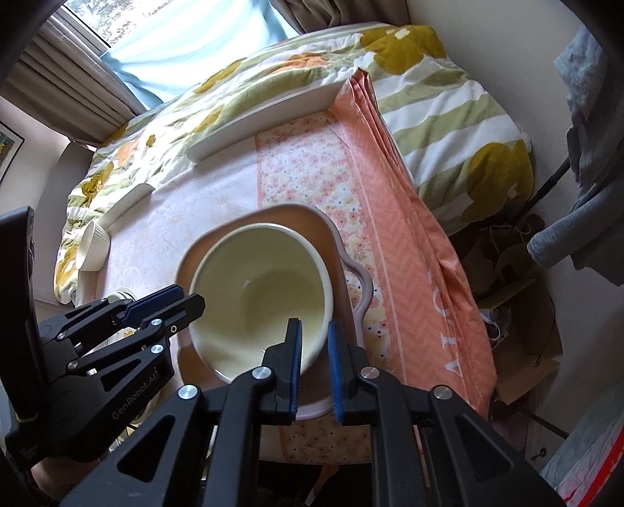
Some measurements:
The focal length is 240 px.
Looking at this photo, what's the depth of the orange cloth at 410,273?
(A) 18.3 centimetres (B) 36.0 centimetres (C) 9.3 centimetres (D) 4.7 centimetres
(A) 18.3 centimetres
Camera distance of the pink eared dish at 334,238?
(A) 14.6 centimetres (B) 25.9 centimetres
(A) 14.6 centimetres
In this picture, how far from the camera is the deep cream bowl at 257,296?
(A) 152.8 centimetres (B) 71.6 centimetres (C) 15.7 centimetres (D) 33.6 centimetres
(C) 15.7 centimetres
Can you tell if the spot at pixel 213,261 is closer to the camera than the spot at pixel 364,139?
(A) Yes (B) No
(A) Yes
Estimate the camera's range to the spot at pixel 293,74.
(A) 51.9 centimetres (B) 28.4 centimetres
(A) 51.9 centimetres
